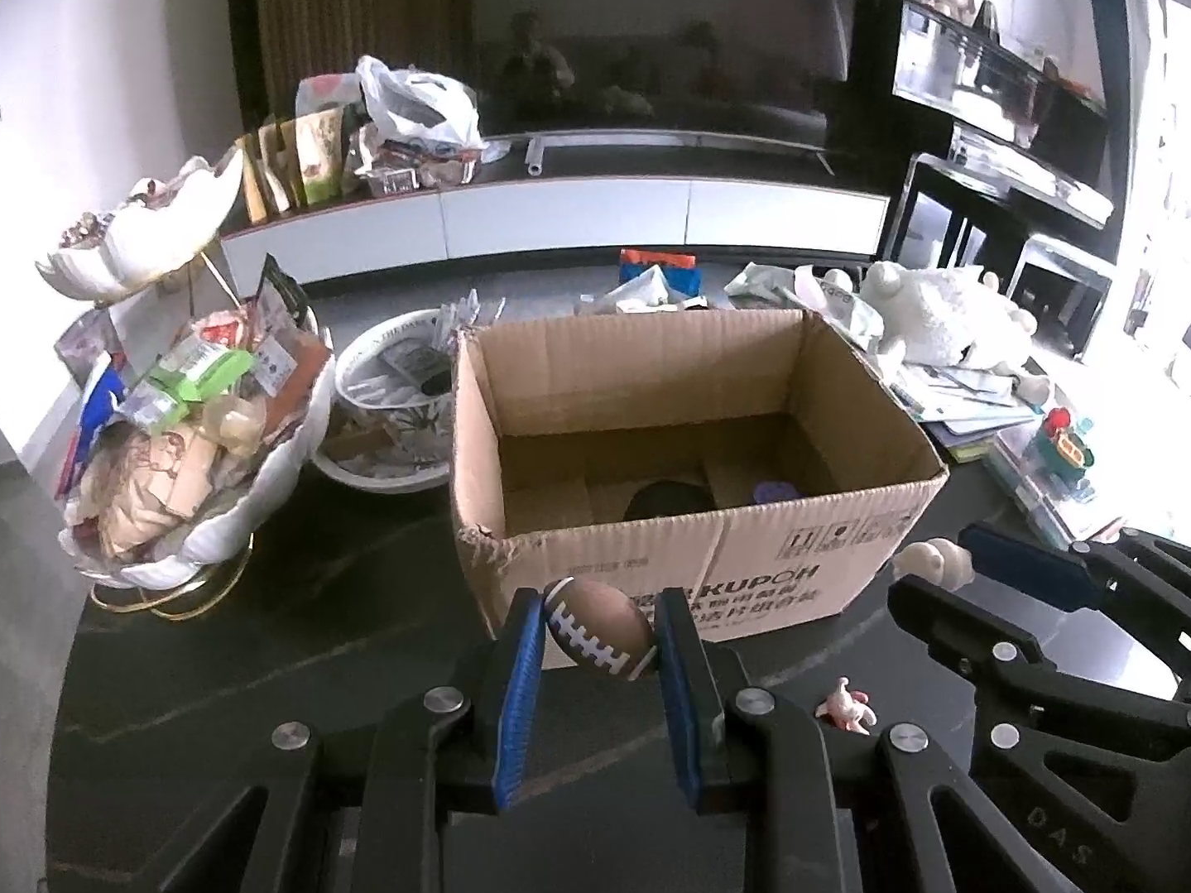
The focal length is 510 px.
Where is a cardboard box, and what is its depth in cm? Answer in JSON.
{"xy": [580, 410], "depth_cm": 31.3}
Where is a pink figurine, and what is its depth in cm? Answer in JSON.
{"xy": [847, 709], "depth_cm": 26.1}
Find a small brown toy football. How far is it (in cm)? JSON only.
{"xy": [598, 627], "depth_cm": 10.8}
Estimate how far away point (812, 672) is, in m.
0.295
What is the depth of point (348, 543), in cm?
35.9
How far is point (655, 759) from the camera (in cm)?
26.1
